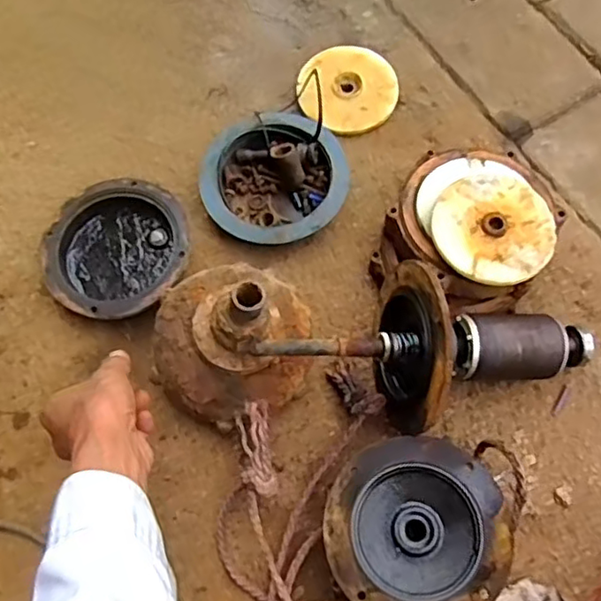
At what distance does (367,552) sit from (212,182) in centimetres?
38.5

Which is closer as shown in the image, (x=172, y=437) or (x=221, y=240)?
(x=172, y=437)

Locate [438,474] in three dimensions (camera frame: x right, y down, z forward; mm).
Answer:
(116, 145, 508)

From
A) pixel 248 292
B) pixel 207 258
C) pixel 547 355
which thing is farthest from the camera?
pixel 207 258

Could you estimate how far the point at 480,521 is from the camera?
48.3 centimetres

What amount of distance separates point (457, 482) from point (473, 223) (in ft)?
0.735

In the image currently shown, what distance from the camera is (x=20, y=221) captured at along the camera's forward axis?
0.668 meters

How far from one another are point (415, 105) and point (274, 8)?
0.224 metres

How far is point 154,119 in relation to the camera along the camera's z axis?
2.324ft

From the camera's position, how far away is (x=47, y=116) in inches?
28.37

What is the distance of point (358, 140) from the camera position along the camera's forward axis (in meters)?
0.679

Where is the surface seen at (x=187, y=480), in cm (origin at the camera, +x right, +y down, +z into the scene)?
(-10.6, 16.8, 57.0)

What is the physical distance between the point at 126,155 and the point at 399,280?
358 millimetres

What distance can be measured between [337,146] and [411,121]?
10.9 centimetres

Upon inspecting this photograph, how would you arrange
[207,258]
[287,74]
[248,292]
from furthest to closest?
[287,74]
[207,258]
[248,292]

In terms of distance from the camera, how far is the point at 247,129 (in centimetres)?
65.2

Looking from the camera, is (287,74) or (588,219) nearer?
(588,219)

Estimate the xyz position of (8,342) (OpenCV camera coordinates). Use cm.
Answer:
(-30.2, 4.3, 62.8)

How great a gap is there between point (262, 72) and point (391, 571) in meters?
0.549

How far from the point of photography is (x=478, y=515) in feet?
1.591

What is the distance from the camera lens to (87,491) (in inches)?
14.71

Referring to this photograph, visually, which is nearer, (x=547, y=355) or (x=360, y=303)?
(x=547, y=355)

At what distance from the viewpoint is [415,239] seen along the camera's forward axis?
55.9 cm
